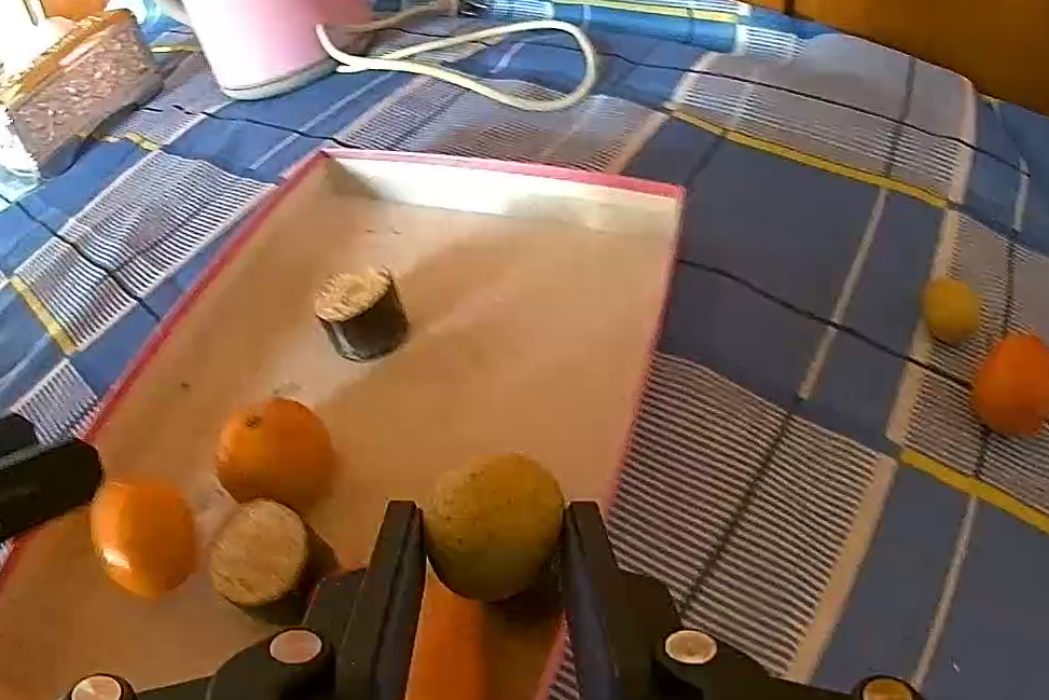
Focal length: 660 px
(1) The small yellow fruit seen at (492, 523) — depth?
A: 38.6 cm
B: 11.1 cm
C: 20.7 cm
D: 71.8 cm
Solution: B
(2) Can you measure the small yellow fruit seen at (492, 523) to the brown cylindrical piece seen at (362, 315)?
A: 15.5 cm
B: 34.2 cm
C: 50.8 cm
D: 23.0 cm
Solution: A
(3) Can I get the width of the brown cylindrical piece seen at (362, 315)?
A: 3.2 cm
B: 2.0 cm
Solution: A
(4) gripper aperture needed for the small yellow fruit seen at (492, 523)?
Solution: 2.4 cm
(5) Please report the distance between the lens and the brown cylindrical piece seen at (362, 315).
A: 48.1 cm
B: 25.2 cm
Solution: B
